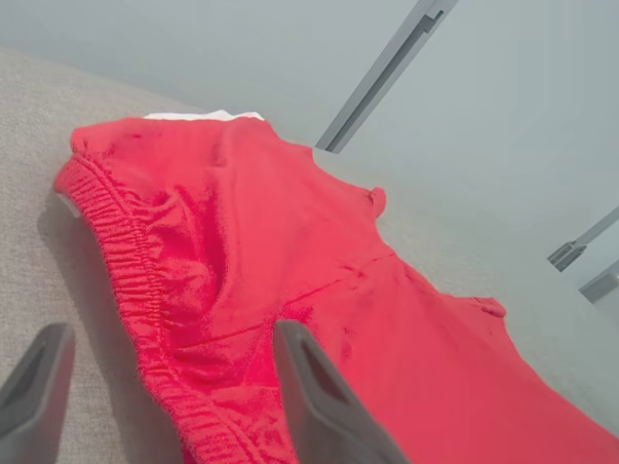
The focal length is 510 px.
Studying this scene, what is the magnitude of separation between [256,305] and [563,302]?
48.1cm

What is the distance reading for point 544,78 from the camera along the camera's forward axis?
99.5 cm

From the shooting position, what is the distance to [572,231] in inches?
57.02

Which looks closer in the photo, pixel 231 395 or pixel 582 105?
pixel 231 395

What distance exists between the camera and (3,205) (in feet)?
0.634

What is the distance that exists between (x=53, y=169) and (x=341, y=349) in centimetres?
16.2

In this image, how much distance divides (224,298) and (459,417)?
15.1 centimetres

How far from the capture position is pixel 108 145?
0.681 ft

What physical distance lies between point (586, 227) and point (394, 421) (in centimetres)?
137.5

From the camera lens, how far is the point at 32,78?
0.971 feet

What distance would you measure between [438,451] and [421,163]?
839 mm

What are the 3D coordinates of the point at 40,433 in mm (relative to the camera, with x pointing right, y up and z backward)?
(-41, -31, -70)

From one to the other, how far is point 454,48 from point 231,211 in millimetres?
738

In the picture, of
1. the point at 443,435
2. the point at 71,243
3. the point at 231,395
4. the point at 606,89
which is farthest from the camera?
the point at 606,89

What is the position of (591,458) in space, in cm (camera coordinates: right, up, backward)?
(14.9, -12.2, -30.6)

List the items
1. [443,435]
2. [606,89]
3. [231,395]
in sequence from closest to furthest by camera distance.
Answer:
1. [231,395]
2. [443,435]
3. [606,89]

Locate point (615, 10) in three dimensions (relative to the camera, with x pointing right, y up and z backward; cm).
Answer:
(46.9, 34.6, -93.8)

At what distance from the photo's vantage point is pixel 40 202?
20.7 cm

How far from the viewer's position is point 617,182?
52.44 inches

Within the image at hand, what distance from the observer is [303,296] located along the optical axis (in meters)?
0.252

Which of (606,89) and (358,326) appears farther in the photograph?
(606,89)

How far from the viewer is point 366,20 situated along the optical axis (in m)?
0.765

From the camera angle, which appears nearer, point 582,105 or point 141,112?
point 141,112
